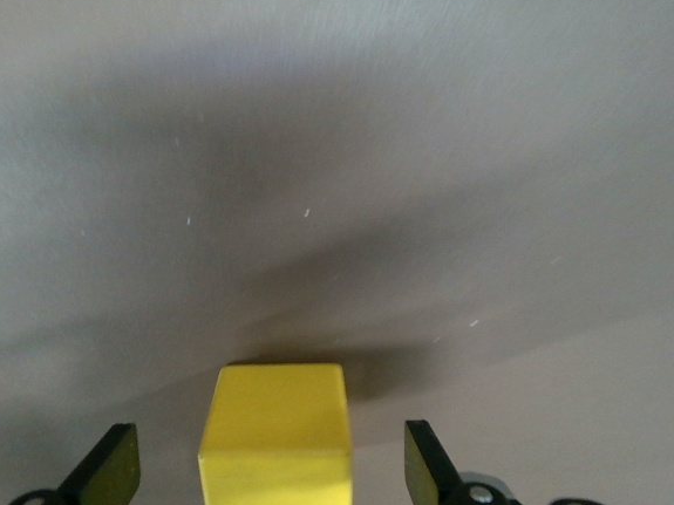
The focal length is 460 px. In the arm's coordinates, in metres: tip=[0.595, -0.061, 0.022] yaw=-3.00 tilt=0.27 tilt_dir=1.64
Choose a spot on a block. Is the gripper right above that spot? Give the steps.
Block: pixel (276, 452)
Going straight down, the gripper lands at: (271, 430)
Gap right in the picture ≈ 0.002 m
Gap up in the picture ≈ 0.003 m
Picture right, in the arm's axes = (cos(yaw), sin(yaw)) = (cos(-3.00), sin(-3.00)) = (-0.990, -0.141)
Picture up, in the arm's axes = (-sin(yaw), cos(yaw)) = (0.141, -0.990)
Move = gap right · picture right + gap up · picture up = 0.002 · (-0.990, -0.141) + 0.003 · (0.141, -0.990) = (-0.002, -0.003) m
Target = tip + move = (0.595, -0.061) + (-0.002, -0.003) = (0.593, -0.064) m
Length of the move = √((-0.002)² + (-0.003)²) = 0.004 m
Lined up (within 0.02 m)? 0.004 < 0.02, so yes
